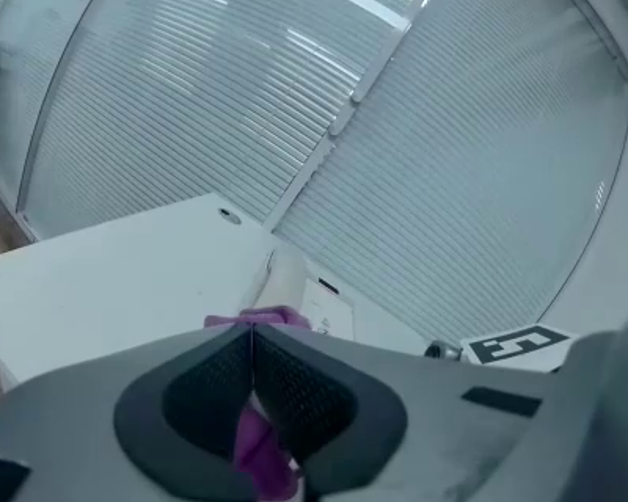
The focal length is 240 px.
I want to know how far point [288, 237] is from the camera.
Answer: approximately 27.5 inches
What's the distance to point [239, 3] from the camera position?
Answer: approximately 17.6 inches
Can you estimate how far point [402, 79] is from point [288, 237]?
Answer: approximately 22.2 inches
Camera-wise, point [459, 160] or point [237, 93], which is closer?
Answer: point [237, 93]
